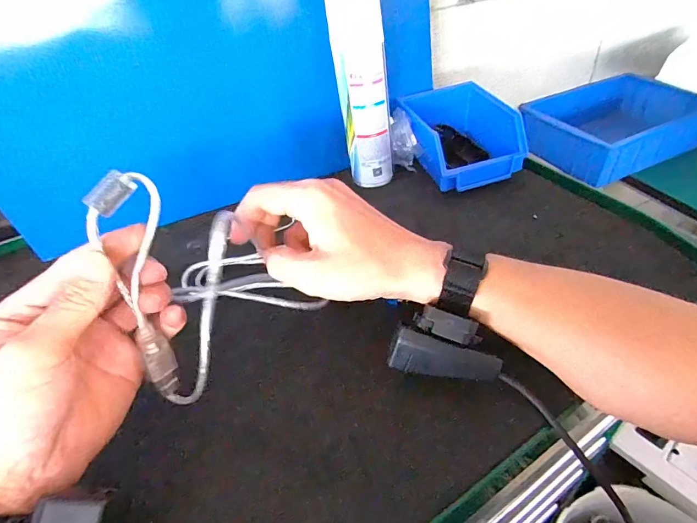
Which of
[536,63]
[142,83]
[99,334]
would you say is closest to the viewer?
[99,334]

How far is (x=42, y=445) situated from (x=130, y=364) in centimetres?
5.9

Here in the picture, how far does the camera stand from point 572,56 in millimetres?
701

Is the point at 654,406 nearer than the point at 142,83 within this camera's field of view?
Yes

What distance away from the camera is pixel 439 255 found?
251mm

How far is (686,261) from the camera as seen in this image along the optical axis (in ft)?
1.015

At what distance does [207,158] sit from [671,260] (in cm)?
52.7

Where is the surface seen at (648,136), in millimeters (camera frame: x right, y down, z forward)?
(496, -205, 599)

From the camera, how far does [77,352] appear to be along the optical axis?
0.805 feet

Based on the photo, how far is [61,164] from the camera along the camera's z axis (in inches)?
17.55

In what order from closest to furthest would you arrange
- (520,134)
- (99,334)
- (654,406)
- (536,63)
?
(654,406) → (99,334) → (520,134) → (536,63)

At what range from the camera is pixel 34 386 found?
199mm

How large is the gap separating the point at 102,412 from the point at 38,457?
36mm

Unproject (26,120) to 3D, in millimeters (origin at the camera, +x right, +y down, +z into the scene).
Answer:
(-309, -137, 418)

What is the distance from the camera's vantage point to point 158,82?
0.484 meters

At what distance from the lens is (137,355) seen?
10.22 inches

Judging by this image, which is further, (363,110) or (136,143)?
(136,143)

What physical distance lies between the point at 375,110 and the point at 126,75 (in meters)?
0.280

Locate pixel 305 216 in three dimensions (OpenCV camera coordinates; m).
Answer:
(-0.026, -0.029, 0.260)

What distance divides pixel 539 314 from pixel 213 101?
462 mm

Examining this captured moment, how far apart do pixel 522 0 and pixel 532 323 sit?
0.623 metres

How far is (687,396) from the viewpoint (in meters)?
0.202

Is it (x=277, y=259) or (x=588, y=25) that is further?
(x=588, y=25)
